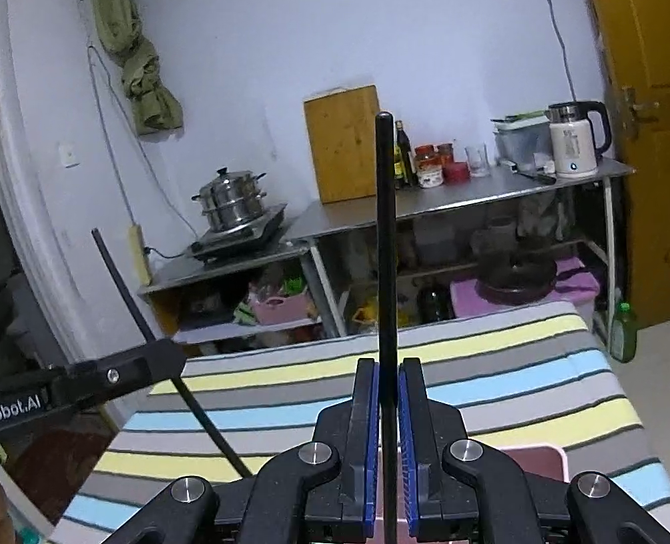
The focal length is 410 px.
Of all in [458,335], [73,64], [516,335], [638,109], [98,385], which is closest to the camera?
[98,385]

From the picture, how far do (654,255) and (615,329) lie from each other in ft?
1.10

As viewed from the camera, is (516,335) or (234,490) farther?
(516,335)

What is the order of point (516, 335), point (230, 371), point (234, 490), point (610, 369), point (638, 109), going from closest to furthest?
point (234, 490) → point (610, 369) → point (516, 335) → point (230, 371) → point (638, 109)

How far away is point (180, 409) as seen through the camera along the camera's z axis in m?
0.63

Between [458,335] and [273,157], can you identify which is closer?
[458,335]

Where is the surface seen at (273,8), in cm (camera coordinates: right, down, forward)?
(-29.0, -109.9, 145.9)

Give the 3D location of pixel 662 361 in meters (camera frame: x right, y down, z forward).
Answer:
(1.198, 0.339, 1.136)

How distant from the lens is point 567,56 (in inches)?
51.36

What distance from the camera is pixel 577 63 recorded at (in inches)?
51.36

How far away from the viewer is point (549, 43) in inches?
51.20

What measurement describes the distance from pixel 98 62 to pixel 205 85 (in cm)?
51.2

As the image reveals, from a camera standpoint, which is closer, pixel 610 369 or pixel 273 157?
pixel 610 369

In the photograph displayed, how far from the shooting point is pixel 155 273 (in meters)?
1.58

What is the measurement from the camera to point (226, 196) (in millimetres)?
1460

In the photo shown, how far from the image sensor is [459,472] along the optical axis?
0.07 metres

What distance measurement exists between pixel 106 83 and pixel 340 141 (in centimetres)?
105.1

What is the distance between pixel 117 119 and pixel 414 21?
4.201ft

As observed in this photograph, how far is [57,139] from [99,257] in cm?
46.2

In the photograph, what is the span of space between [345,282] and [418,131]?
0.67m

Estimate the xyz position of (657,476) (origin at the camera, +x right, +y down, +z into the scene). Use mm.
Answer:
(289, 192, 255)

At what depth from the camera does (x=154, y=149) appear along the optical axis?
170.8cm

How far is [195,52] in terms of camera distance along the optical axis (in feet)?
5.16
